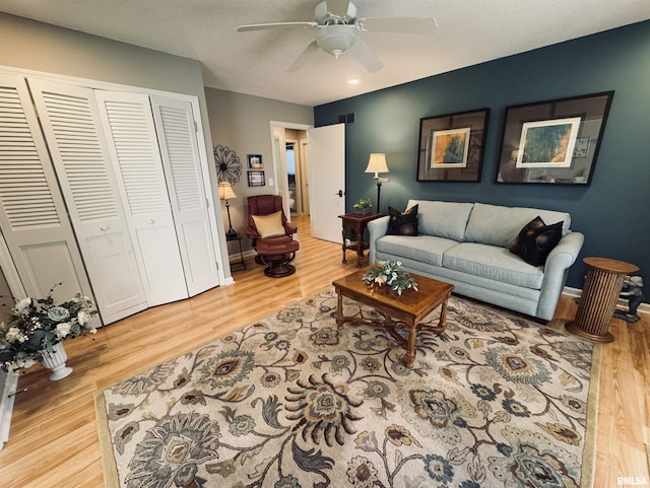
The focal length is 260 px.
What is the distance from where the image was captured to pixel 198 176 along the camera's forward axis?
9.50 feet

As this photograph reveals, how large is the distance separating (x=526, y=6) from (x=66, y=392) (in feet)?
14.0

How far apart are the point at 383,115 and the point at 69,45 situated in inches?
140

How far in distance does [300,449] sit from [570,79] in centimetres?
387

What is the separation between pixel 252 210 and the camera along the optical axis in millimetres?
3910

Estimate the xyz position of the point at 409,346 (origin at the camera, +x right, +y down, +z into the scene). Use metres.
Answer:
(0.61, 0.73, 1.83)

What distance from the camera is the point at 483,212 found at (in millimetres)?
3014

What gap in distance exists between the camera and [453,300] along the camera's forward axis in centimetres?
277

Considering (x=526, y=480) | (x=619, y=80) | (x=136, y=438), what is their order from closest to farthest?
(x=526, y=480) < (x=136, y=438) < (x=619, y=80)

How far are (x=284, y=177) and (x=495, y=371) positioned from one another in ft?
13.7

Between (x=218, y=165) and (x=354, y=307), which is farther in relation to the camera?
(x=218, y=165)

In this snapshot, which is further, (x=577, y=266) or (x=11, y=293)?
(x=577, y=266)

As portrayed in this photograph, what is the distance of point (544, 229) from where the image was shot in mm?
2359

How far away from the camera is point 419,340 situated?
2.13 m

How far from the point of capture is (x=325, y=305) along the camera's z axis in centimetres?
271

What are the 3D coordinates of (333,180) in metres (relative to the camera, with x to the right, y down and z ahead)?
(0.16, -1.20, 4.82)

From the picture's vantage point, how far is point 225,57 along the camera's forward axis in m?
2.64

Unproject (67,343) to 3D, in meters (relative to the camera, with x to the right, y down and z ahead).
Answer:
(-2.27, 0.88, 2.26)

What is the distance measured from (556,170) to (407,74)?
6.71ft

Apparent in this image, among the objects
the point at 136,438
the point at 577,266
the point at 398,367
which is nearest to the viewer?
the point at 136,438

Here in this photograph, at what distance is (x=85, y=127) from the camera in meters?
2.18

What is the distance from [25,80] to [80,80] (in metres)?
0.32

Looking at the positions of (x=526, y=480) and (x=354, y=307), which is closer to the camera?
(x=526, y=480)
